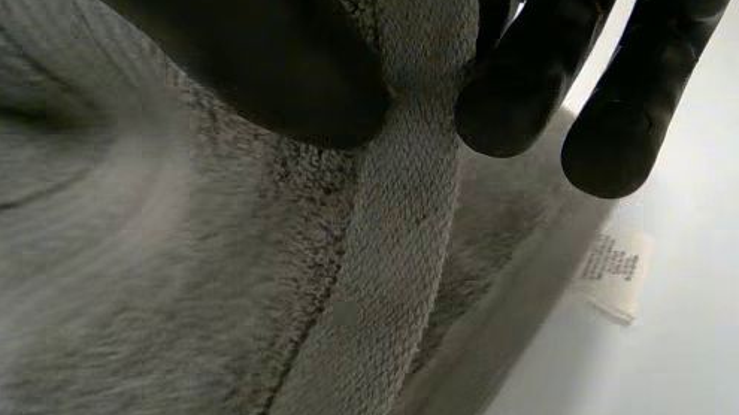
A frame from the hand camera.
What's the z-distance of the small white label located at (x=612, y=273) from the camera? Reply in plain English.
Seen from the camera, the small white label located at (x=612, y=273) lies at a depth of 21.7 cm.
Planning a pinch grasp on the small white label located at (x=612, y=273): how wide is it? Reply in plain English.
The small white label located at (x=612, y=273) measures 2.4 cm across.
